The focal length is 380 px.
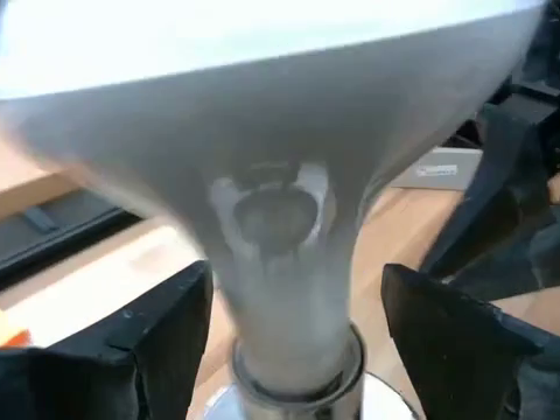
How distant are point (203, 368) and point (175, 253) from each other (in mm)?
129

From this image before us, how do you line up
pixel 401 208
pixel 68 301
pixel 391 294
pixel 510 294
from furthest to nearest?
pixel 401 208 → pixel 68 301 → pixel 510 294 → pixel 391 294

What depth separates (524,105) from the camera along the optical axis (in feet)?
0.532

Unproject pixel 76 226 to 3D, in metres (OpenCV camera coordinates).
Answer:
(-0.189, 0.016, 0.336)

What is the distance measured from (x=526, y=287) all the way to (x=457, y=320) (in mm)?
104

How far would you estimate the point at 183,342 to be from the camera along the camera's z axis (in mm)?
80

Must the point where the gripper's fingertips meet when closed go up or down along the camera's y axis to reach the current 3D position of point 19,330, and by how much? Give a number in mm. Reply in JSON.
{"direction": "down", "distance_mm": 56}

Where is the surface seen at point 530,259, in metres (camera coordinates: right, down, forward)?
(0.098, 0.020, 0.154)

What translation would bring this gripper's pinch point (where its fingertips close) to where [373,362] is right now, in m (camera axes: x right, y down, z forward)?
(0.049, 0.064, 0.102)

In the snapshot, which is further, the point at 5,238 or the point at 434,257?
the point at 5,238

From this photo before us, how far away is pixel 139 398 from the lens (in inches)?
2.32

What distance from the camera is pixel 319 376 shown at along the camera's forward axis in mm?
101

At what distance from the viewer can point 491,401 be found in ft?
0.208

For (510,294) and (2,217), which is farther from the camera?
(2,217)

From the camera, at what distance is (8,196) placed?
32.7 cm

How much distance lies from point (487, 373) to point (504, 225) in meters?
0.125

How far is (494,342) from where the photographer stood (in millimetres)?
63

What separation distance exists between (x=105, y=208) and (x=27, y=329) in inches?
6.64

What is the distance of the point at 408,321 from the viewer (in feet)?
0.293

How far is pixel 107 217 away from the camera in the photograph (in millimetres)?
358

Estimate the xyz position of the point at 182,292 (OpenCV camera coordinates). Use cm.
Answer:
(-2.2, 1.8, 8.2)

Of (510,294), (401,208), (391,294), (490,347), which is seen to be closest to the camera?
(490,347)

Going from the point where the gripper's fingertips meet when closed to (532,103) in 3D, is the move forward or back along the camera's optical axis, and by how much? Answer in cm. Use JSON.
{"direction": "forward", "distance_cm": 5.1}

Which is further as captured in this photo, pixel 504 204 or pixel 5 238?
pixel 5 238

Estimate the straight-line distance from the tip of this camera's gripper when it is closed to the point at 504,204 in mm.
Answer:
112

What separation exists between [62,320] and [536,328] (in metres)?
0.264
